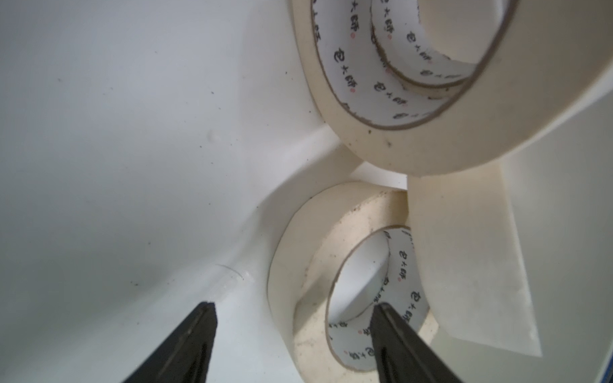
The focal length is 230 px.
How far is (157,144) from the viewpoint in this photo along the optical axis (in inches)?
3.90

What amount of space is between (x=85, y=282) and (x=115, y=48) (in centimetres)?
9.3

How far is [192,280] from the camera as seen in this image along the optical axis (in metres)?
0.114

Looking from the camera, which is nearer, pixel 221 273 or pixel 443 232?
pixel 443 232

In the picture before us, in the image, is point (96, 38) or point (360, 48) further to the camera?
point (360, 48)

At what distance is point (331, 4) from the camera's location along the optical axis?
104 millimetres

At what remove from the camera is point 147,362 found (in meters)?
0.061

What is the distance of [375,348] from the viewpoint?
9.4cm

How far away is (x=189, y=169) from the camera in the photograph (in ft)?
0.347

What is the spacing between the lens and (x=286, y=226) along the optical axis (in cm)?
13.2

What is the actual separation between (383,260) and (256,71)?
0.146 metres

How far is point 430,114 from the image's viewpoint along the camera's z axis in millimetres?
75

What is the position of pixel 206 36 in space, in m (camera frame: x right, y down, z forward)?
(-0.046, -0.067, 0.101)

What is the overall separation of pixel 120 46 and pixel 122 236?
75mm

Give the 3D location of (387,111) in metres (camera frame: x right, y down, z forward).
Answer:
(0.035, -0.032, 0.097)

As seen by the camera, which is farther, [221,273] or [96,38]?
[221,273]

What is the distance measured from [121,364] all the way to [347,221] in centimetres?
12.4

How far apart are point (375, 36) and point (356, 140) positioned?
51 mm

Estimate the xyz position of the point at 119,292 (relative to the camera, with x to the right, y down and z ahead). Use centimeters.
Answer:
(-8.5, 4.3, 10.0)

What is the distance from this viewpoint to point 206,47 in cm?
10.1

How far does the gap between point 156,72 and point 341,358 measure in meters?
0.160
